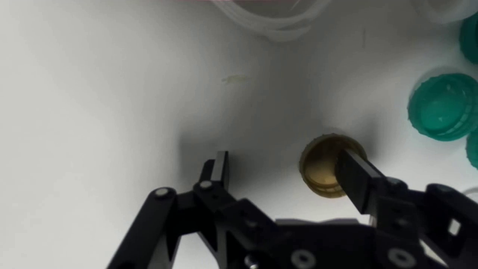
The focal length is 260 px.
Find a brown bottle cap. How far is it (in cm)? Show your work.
Position in the image: (317, 169)
Edges: (312, 191), (347, 136)
Apparent size = sqrt((347 - 312)**2 + (191 - 136)**2) = 65 px
Actual size ~ 4.1 cm
Distance = focal length * actual size / apparent size = 260 * 4.1 / 65 = 16.4 cm
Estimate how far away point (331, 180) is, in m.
0.17
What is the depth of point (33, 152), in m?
0.15
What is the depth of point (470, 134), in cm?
16.5
